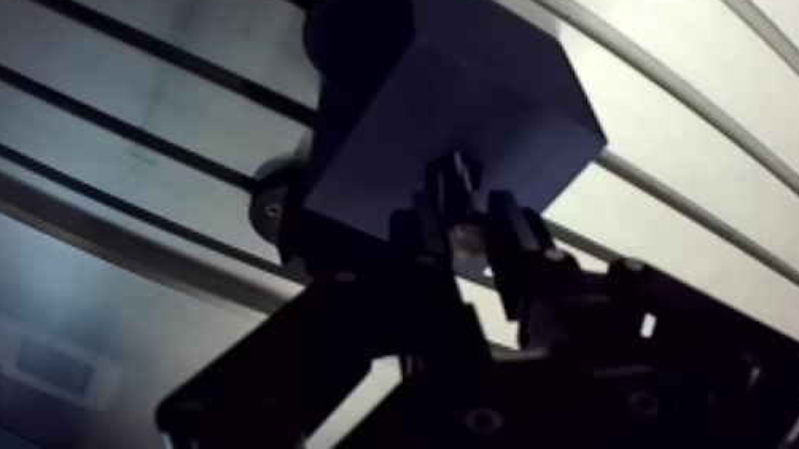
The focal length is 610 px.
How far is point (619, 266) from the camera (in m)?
0.132
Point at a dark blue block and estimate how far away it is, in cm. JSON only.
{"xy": [452, 80], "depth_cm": 17.6}
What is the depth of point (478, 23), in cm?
20.2
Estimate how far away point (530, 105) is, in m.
0.180
